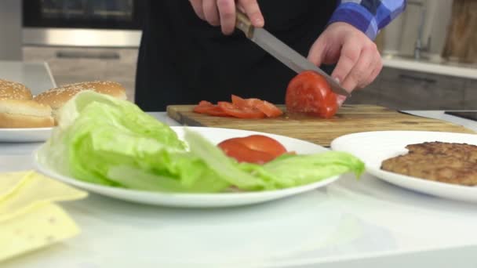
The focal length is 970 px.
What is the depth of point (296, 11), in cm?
181.9
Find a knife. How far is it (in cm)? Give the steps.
Location: (282, 51)
Edges: (236, 19), (349, 95)
Size in pixels = √((349 − 236)² + (95 − 19)²) = 136 px
Real size ≈ 19.4 cm
Depth = focal length × real size ÷ size in pixels = 970 × 19.4 ÷ 136 = 138.4 cm
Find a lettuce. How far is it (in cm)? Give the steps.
Location: (163, 154)
Edges: (50, 138), (358, 173)
Size in pixels = √((358 − 50)² + (173 − 138)²) = 310 px
Real size ≈ 24.7 cm
Depth = focal length × real size ÷ size in pixels = 970 × 24.7 ÷ 310 = 77.3 cm
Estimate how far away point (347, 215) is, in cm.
82.1
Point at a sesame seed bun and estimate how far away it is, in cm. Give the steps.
Location: (75, 88)
Edges: (33, 99), (123, 87)
Size in pixels = √((123 − 33)² + (99 − 87)²) = 91 px
Real size ≈ 11.2 cm
Depth = focal length × real size ÷ size in pixels = 970 × 11.2 ÷ 91 = 119.4 cm
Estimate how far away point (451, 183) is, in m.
0.847
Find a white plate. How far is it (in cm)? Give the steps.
Location: (201, 197)
Edges: (41, 172), (337, 176)
Size in pixels = √((337 − 41)² + (176 − 172)²) = 296 px
Real size ≈ 23.3 cm
Depth = focal length × real size ÷ size in pixels = 970 × 23.3 ÷ 296 = 76.4 cm
